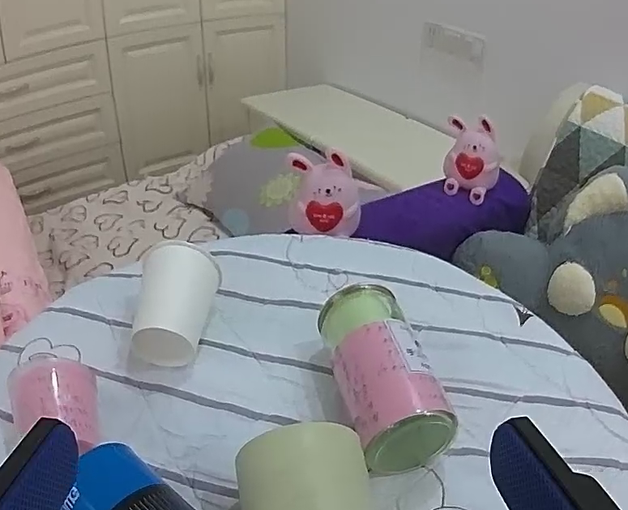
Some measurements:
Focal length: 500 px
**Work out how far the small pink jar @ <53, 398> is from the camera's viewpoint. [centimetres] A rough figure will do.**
Estimated at 29 cm.

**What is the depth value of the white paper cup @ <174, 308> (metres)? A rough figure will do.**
0.38 m or so.

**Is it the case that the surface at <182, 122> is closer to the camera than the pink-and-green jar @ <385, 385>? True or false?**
False

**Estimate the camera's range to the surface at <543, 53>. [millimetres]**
About 1124 mm.

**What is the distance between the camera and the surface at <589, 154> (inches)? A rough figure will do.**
35 in.

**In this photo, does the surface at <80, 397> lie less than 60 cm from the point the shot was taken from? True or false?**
True

